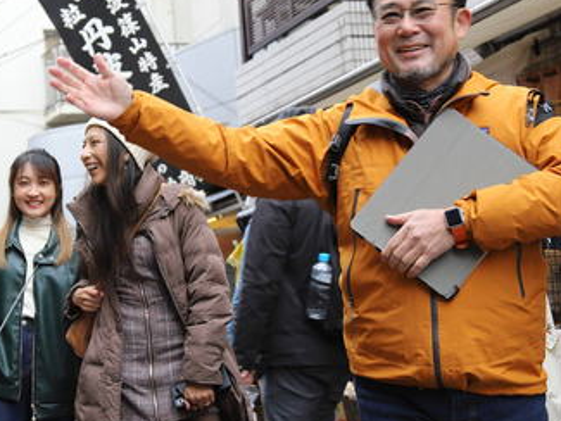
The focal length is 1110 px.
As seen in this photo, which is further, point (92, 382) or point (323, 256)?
point (323, 256)

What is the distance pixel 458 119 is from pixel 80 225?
214 cm

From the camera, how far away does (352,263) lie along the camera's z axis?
2911 mm

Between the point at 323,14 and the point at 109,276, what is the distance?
26.4ft

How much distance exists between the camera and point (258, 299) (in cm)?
529

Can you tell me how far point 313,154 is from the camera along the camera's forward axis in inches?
119

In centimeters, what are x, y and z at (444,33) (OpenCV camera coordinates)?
(43, -47, 299)

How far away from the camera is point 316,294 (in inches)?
209

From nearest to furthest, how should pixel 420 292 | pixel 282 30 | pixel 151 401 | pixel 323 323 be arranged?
1. pixel 420 292
2. pixel 151 401
3. pixel 323 323
4. pixel 282 30

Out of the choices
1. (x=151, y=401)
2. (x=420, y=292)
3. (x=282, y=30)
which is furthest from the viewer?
(x=282, y=30)

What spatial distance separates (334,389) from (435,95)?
2.69 metres

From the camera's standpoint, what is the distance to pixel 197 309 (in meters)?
4.57

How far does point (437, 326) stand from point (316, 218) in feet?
8.81

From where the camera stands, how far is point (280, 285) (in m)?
5.35

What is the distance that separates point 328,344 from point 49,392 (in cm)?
138

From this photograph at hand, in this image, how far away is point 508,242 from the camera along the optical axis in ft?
9.04

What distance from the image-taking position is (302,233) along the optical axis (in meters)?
5.40

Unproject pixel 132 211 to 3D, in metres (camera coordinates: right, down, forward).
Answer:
(-0.62, 0.00, 4.61)

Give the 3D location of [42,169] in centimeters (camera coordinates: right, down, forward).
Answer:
(-111, -19, 510)

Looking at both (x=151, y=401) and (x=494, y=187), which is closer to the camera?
(x=494, y=187)

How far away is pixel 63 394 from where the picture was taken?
478 centimetres

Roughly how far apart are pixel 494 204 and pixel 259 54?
11.6 metres

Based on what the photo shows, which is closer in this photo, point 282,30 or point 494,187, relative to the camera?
point 494,187
